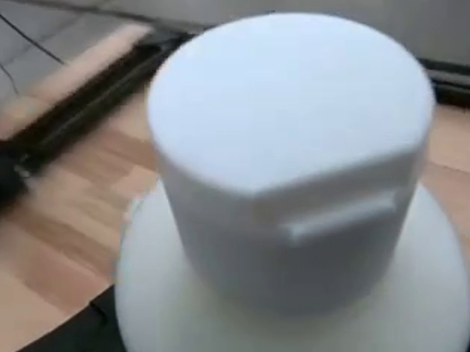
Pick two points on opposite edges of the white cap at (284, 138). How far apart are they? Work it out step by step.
Actual size ≈ 3.1 cm
Edges: (256, 306), (305, 13)
Apparent size = √((305 - 256)² + (306 - 13)²) = 297 px
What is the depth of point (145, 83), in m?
0.67
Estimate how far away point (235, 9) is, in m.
2.82
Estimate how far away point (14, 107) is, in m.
0.69
